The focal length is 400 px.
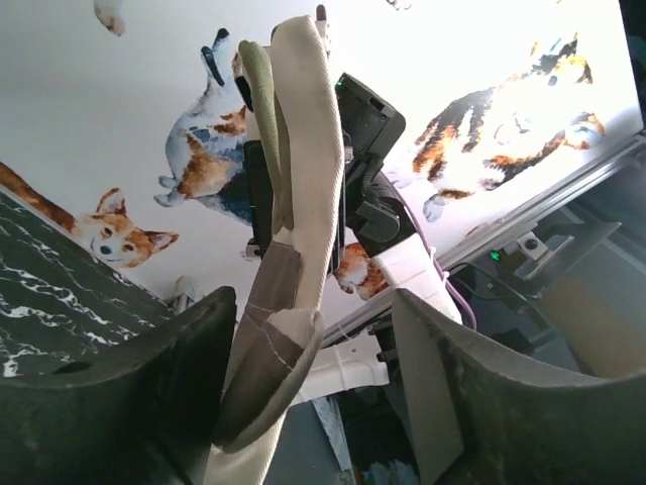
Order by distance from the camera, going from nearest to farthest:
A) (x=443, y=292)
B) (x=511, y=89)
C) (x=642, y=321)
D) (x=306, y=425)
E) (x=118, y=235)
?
(x=443, y=292) → (x=511, y=89) → (x=118, y=235) → (x=306, y=425) → (x=642, y=321)

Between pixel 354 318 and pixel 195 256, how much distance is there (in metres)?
0.378

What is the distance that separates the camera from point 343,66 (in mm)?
622

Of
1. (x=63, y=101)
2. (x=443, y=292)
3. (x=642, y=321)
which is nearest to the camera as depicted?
(x=443, y=292)

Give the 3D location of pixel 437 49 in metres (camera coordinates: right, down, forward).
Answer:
(0.196, -0.315, 0.628)

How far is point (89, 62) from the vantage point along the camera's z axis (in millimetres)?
578

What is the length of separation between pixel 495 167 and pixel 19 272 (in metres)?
0.806

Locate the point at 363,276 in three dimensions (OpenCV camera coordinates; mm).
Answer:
(106, 66, 869)

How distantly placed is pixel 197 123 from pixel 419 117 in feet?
1.238

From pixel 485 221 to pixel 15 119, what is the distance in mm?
862

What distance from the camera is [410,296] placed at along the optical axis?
0.431 ft

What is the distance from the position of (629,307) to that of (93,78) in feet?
14.432

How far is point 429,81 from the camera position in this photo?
2.147 feet

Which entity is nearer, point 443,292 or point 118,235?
point 443,292

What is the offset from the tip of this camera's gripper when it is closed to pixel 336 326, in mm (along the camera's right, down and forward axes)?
(50, 169, 771)

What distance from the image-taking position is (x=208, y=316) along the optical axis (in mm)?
113

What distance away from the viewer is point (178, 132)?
0.651m

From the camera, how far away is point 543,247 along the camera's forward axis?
804 mm

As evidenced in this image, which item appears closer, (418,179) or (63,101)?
(63,101)

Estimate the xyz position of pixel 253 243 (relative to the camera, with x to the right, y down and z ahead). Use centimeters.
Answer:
(-5.0, -0.3, 32.6)

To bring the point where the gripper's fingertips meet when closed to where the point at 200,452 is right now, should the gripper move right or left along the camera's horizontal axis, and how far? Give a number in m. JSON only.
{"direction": "left", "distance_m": 0.030}

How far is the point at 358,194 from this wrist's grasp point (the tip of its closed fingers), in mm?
230

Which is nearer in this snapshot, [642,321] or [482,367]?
[482,367]

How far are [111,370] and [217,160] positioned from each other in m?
0.652

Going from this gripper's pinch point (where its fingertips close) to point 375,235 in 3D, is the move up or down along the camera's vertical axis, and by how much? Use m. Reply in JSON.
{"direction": "up", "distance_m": 0.028}

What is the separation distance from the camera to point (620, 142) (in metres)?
0.769

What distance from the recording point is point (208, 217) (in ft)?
2.443
